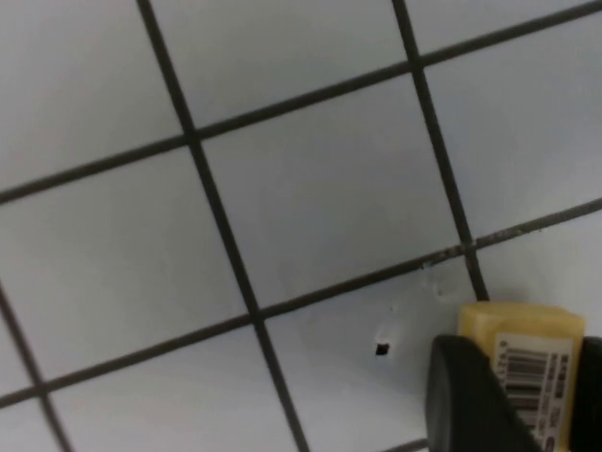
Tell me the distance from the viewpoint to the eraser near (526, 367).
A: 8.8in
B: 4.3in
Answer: B
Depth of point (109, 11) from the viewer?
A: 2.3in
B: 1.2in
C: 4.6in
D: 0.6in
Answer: C
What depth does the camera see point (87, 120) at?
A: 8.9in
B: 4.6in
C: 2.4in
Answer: B
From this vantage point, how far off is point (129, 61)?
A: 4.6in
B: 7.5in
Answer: A
